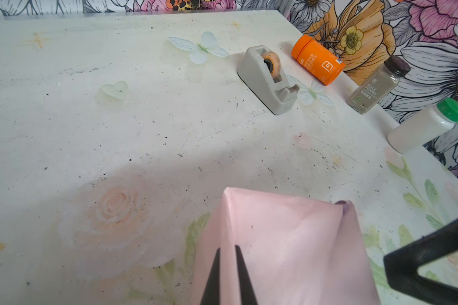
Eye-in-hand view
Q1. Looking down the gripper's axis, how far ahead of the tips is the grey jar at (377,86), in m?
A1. 0.34

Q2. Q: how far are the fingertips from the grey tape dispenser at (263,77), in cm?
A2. 31

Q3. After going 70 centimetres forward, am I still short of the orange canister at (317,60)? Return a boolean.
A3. false

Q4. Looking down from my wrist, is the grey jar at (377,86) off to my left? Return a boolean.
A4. false

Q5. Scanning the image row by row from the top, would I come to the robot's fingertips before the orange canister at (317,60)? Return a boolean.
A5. false

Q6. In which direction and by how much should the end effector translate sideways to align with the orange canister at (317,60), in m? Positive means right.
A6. 0.19

